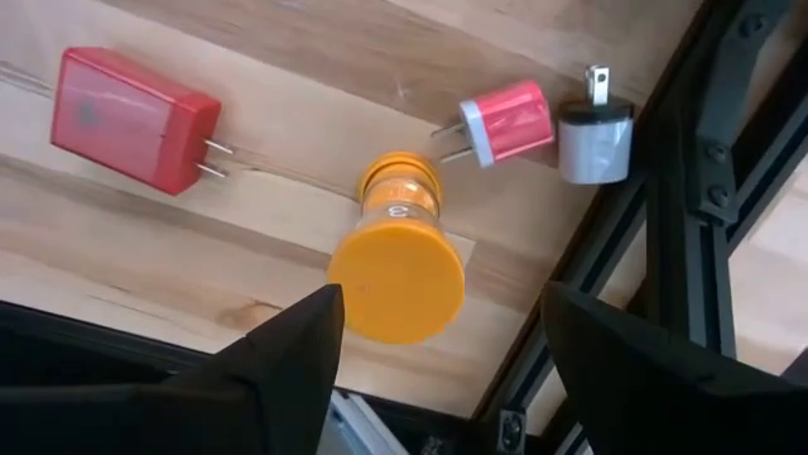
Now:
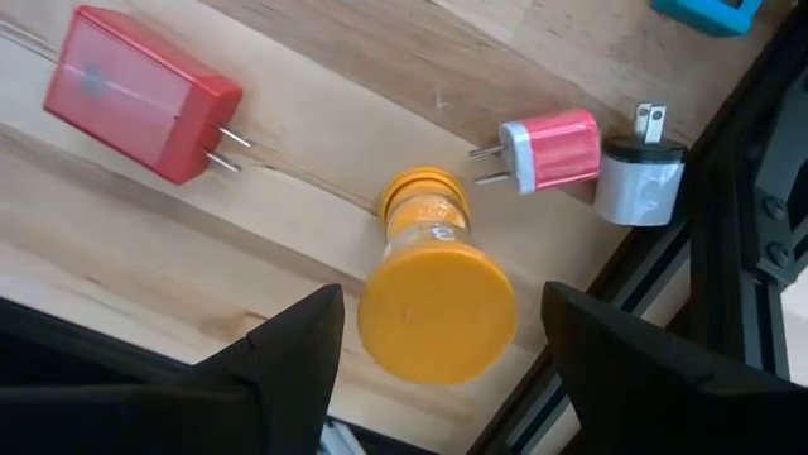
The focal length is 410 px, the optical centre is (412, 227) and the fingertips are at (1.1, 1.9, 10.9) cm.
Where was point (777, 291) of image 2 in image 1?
[721, 230]
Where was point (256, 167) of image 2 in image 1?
[244, 171]
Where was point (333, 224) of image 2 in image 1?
[320, 214]
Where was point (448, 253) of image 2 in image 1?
[396, 229]
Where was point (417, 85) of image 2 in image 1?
[377, 77]
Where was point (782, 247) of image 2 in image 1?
[721, 189]
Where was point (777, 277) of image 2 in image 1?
[719, 217]
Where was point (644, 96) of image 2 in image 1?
[593, 60]
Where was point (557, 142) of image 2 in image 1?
[507, 115]
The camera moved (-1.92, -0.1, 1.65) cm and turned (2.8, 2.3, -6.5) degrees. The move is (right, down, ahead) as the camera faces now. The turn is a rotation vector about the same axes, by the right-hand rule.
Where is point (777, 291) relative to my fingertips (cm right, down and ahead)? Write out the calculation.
Same point in image 1: (721, 230)
Lens distortion: small
With the camera's turn undone = (721, 230) rotated by (-2.8, -2.3, 6.5) degrees = (694, 283)
Parallax in x = 694 − 777 = -83 px
Pixels from centre = 694 − 412 = 282 px
Depth = (focal length × move right − pixels from centre × move ahead) / parallax = (410 × (-1.92) − 282 × 1.65) / (-83) = (-787.2 − 465.3) / (-83) = -1252.5 / (-83) = 15.1 cm
Right of the camera ≈ 13.6 cm
Down from the camera ≈ 2.4 cm
Offset = (right, down, depth) − fingertips = (13.6, 2.4, 15.1) − (1.1, 1.9, 10.9) = (12.5, 0.5, 4.2) cm
Between the fingers? no
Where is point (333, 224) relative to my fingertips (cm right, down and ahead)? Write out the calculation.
Same point in image 1: (320, 214)
Lens distortion: small
With the camera's turn undone = (320, 214) rotated by (-2.8, -2.3, 6.5) degrees = (304, 223)
Parallax in x = 304 − 333 = -29 px
Pixels from centre = 304 − 412 = -108 px
Depth = (focal length × move right − pixels from centre × move ahead) / parallax = (410 × (-1.92) − (-108) × 1.65) / (-29) = (-787.2 − (-178.2)) / (-29) = -609 / (-29) = 21.0 cm
Right of the camera = (x − centre x) × depth / focal length = (333 − 412) × 21.0 / 410 = -4.0 cm
Down from the camera = (y − centre y) × depth / focal length = (224 − 227) × 21.0 / 410 = -0.2 cm
Offset = (right, down, depth) − fingertips = (-4.0, -0.2, 21.0) − (1.1, 1.9, 10.9) = (-5.1, -2.1, 10.1) cm
Between the fingers? no
